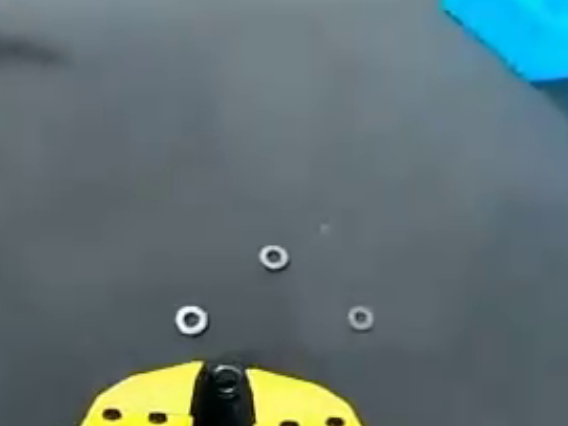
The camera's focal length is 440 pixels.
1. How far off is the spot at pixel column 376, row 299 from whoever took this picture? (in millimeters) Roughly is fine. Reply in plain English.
Seen from the camera, the spot at pixel column 376, row 299 lies at a depth of 152mm.
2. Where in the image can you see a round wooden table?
There isn't a round wooden table in this view.
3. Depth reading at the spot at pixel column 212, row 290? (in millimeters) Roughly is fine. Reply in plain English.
The distance between the camera and the spot at pixel column 212, row 290 comes out to 145mm.
